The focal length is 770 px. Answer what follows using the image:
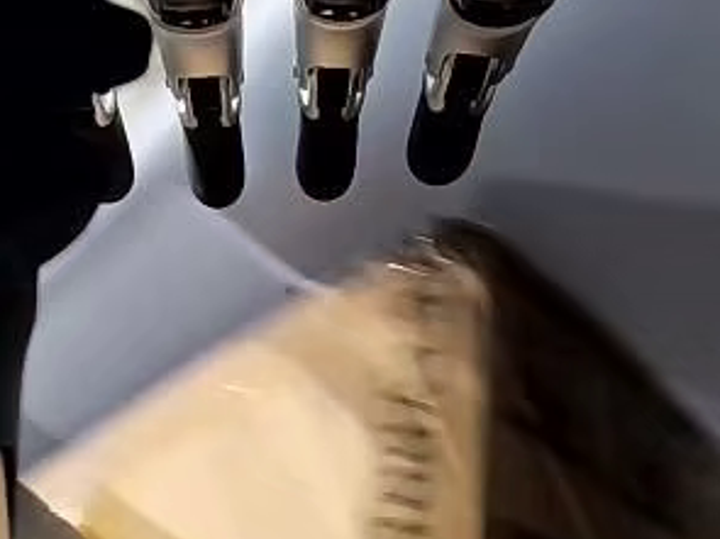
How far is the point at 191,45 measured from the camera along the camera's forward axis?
130mm

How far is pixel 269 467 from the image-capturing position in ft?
0.473

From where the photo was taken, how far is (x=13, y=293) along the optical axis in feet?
0.187

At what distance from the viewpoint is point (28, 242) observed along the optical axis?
0.056 metres

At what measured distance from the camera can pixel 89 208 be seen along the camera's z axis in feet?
0.205

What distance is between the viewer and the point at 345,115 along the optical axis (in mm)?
153

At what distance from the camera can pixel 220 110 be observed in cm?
14.5
